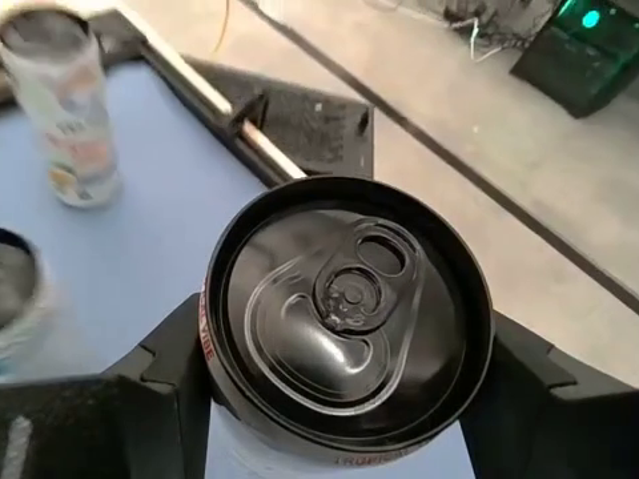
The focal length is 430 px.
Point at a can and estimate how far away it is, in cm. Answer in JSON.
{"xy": [48, 48], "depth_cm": 25.2}
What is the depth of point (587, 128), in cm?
210.6
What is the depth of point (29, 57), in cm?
24.6
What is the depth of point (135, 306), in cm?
33.5
